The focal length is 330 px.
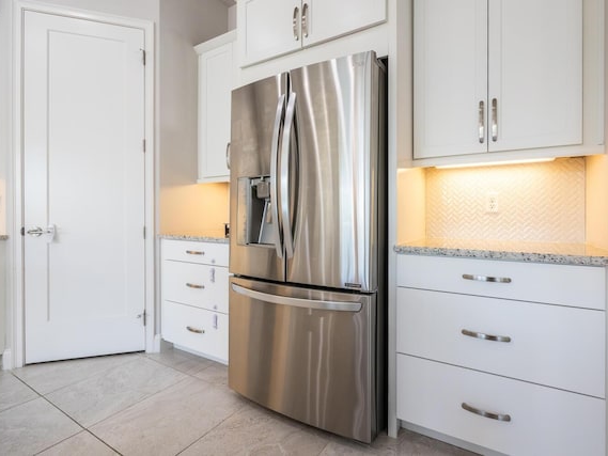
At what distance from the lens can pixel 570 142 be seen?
1444mm

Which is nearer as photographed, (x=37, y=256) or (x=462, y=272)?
(x=462, y=272)

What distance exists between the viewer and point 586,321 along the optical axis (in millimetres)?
1194

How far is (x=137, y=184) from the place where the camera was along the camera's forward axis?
8.65 feet

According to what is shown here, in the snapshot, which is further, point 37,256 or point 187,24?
point 187,24

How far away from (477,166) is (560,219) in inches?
19.6

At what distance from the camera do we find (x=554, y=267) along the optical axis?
4.08ft

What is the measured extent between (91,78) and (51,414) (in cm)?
223

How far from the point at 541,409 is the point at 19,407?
8.40ft

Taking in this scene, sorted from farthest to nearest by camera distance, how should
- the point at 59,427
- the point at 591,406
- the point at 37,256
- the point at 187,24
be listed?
the point at 187,24 > the point at 37,256 > the point at 59,427 > the point at 591,406

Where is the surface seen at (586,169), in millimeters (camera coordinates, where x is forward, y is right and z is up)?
(1665, 1426, 296)

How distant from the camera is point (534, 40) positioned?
1490mm

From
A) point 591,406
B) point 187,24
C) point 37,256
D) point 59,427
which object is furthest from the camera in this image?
point 187,24

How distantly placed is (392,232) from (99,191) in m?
2.20

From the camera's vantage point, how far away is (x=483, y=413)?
1358 millimetres

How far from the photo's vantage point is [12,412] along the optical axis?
1.82m

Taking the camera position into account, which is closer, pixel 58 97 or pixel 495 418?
pixel 495 418

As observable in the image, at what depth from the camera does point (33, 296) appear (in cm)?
241

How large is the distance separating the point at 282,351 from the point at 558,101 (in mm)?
1714

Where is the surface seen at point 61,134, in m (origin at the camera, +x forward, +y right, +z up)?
(2.45, -1.75, 0.68)

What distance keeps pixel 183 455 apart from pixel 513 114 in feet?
7.05

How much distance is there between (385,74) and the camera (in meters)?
1.59

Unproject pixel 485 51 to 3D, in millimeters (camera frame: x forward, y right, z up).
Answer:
(1586, 870, 842)
